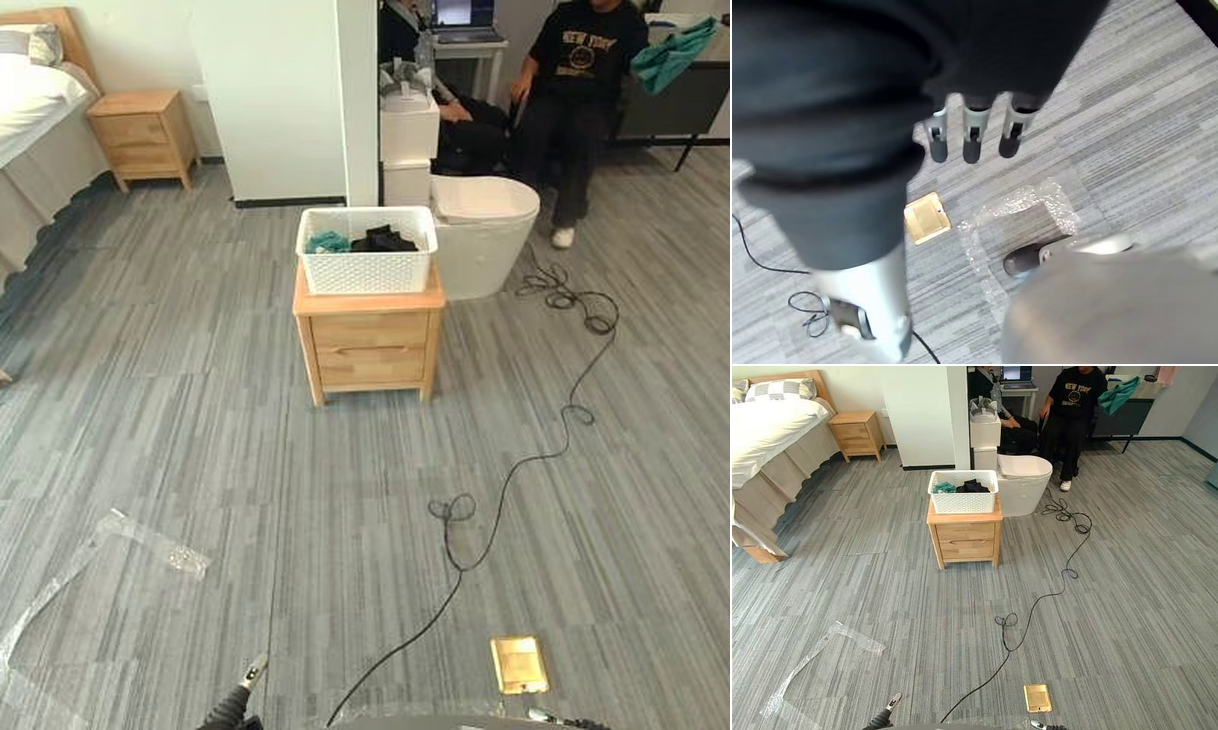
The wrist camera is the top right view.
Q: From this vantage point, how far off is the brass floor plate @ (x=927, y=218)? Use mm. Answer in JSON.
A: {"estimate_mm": 666}
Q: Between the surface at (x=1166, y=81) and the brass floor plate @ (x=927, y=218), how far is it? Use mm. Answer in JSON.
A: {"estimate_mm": 736}
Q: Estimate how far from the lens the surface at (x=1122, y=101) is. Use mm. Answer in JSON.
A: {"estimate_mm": 609}
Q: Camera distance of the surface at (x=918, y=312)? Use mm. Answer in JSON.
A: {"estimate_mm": 655}
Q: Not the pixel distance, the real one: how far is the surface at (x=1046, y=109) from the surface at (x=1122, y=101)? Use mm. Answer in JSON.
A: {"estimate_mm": 191}
